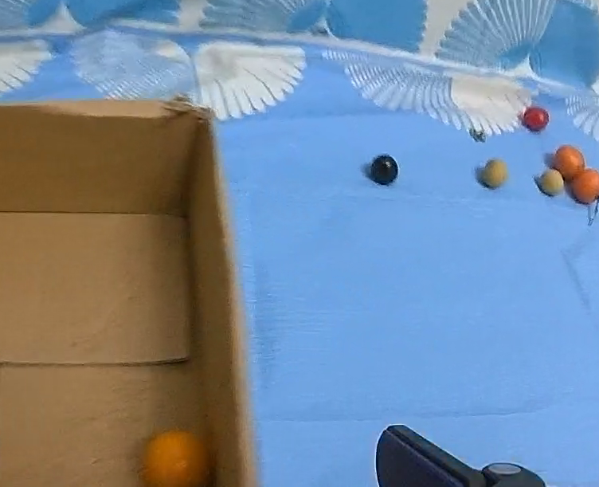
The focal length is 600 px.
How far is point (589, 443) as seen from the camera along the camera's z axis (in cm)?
41.5

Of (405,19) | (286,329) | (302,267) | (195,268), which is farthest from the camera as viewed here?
(405,19)

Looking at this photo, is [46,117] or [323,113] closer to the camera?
[46,117]

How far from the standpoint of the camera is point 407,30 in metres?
0.69

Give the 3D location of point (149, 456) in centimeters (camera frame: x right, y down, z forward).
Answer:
(-7.8, 11.4, 29.6)

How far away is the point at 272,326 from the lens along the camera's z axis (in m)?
0.43

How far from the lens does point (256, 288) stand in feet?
1.49

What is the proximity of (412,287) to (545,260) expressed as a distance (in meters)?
0.16

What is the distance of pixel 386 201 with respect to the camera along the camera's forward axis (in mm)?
543

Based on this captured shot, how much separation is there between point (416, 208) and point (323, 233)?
0.10m

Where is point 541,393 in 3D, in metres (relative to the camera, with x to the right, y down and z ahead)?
(0.198, 0.114, 0.437)

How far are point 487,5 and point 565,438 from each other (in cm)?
52.5

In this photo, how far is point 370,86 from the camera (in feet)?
2.15

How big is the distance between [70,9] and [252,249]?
357 mm

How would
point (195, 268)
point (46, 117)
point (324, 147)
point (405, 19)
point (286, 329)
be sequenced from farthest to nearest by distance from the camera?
point (405, 19)
point (324, 147)
point (286, 329)
point (195, 268)
point (46, 117)

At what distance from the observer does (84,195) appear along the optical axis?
41.5cm

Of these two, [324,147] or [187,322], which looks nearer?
[187,322]

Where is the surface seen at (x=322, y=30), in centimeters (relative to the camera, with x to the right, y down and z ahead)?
(3.3, -25.1, 67.3)

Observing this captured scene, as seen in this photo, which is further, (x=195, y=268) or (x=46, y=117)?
(x=195, y=268)

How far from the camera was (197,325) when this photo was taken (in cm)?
37.5

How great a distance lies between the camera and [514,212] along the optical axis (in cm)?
57.2

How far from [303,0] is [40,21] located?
29.9cm

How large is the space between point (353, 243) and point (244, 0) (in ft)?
1.04
